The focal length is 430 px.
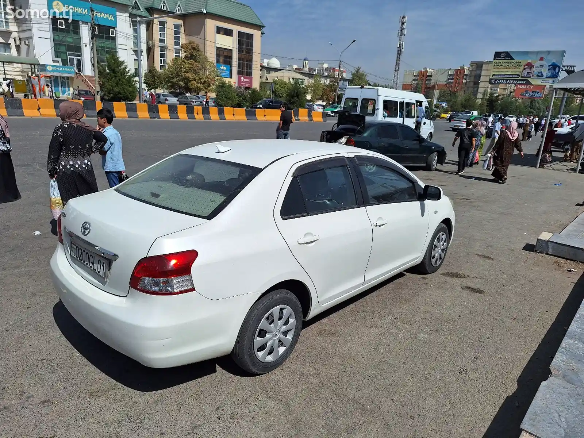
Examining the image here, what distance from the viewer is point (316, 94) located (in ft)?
234

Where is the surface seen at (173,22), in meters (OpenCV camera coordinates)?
(-19.54, -32.33, 70.94)

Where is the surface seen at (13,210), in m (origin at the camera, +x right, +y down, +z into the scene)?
(-4.31, -0.14, 6.68)

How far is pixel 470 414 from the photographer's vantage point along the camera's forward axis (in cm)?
287

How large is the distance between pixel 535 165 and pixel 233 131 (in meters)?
13.1

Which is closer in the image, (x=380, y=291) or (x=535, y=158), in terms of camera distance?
(x=380, y=291)

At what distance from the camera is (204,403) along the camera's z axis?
9.23ft

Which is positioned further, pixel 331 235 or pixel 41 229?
pixel 41 229

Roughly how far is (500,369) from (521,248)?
3691mm

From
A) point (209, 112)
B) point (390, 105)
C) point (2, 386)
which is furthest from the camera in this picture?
point (209, 112)

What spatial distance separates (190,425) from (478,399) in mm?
1957

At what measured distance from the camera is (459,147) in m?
13.8

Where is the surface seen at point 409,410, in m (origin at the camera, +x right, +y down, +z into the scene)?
(0.78, 1.27, 2.87)

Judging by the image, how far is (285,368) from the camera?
3.24 m

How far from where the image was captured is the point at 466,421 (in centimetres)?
280

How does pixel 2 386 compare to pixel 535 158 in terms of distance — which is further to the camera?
pixel 535 158

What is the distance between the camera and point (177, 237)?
8.36 feet

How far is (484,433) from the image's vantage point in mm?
2711

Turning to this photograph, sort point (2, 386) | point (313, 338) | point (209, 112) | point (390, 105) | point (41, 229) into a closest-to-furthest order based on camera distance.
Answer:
point (2, 386)
point (313, 338)
point (41, 229)
point (390, 105)
point (209, 112)

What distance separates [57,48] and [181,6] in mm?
27521

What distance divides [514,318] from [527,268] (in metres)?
1.76

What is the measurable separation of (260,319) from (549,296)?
3635 mm

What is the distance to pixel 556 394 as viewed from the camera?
2.64 m
